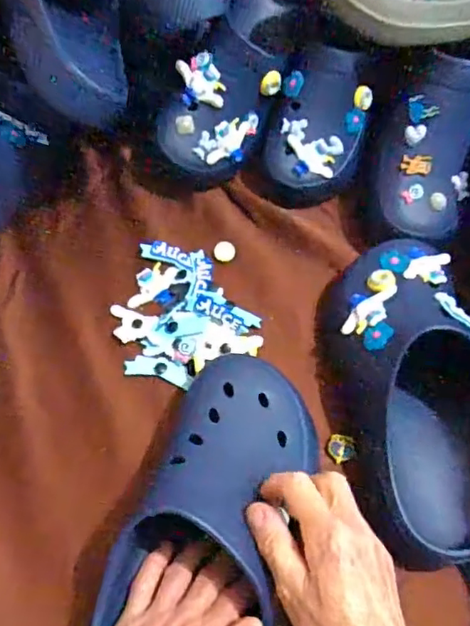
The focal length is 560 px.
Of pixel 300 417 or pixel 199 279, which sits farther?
pixel 199 279

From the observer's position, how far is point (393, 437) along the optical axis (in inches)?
17.03

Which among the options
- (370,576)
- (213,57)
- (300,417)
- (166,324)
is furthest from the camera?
(213,57)

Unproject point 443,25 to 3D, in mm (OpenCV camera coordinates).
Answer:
(197, -273, 556)

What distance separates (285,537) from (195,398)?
13.4 centimetres

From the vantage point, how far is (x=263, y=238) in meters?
0.61

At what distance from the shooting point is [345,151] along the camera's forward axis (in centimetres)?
61.1

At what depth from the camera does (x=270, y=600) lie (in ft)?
1.09

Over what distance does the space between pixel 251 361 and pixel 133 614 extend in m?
0.20

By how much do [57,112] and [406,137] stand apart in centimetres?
35.0

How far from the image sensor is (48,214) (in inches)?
22.77

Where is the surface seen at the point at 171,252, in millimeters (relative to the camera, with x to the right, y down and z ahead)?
(-64, -61, 570)

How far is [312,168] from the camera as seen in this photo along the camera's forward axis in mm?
596

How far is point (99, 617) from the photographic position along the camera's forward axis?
0.35 meters

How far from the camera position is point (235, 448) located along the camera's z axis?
16.14 inches

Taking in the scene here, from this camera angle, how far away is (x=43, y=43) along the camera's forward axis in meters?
0.56

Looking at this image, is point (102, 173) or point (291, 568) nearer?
point (291, 568)

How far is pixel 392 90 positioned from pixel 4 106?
39.1cm

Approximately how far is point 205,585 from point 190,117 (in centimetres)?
43.7

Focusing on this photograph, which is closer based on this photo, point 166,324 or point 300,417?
point 300,417

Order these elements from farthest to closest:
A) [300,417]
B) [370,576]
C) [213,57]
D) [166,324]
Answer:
[213,57], [166,324], [300,417], [370,576]

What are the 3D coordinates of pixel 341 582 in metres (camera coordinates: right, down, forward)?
(0.060, 0.151, 0.311)

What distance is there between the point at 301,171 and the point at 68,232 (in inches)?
9.80
